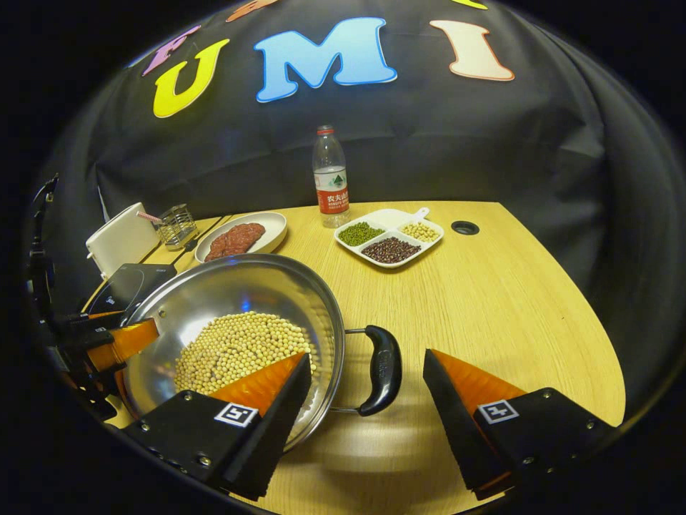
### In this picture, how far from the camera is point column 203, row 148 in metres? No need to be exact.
Approx. 0.50 m.

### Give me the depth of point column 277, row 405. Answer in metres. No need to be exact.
Approx. 0.08 m.

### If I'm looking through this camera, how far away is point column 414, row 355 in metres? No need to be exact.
Approx. 0.20 m.

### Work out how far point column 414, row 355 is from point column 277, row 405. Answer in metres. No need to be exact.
Approx. 0.16 m.

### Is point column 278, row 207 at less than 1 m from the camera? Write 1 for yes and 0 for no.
1

